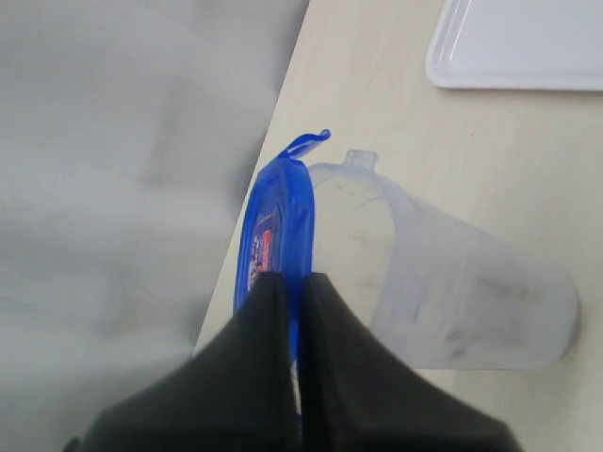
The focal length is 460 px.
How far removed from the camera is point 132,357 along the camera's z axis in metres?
0.525

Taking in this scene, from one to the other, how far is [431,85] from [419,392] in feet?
1.132

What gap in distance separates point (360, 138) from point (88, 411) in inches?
16.13

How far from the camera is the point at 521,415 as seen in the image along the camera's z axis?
0.863 ft

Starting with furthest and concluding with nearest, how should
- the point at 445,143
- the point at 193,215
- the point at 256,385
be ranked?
the point at 193,215, the point at 445,143, the point at 256,385

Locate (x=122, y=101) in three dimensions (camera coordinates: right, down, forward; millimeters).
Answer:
(-179, -105, 474)

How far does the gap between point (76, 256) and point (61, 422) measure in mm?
179

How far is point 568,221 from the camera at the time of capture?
267 mm

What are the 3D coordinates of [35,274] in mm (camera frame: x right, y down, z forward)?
(-258, 68, 457)

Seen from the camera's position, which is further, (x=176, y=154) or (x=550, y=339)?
(x=176, y=154)

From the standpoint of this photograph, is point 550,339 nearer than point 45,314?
Yes

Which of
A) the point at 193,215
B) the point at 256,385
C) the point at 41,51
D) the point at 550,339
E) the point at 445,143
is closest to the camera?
the point at 256,385

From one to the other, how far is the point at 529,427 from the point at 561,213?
0.121 metres

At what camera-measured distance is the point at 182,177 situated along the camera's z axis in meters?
0.520

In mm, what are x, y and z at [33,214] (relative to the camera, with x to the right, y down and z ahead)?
(-254, 9, 448)

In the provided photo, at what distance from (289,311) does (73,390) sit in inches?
19.40

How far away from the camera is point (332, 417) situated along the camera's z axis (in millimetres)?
57

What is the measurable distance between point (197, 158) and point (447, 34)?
0.957ft

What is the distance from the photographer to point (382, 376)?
0.230 feet

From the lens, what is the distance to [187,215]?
53.1 centimetres

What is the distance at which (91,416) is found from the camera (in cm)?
51.0

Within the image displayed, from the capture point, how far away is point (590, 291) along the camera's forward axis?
0.250m

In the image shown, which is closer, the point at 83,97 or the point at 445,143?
the point at 445,143
